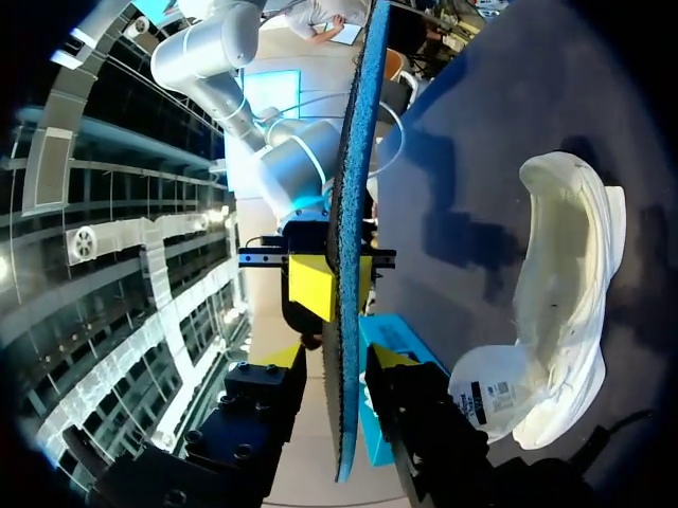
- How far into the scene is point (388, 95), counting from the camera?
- 111.9 centimeters
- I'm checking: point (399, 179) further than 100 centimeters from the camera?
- No
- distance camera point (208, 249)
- 631.4 centimeters
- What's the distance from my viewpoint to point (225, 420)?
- 5.3 centimeters
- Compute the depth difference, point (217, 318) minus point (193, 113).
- 177.0 centimeters
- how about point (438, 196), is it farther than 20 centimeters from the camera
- Yes
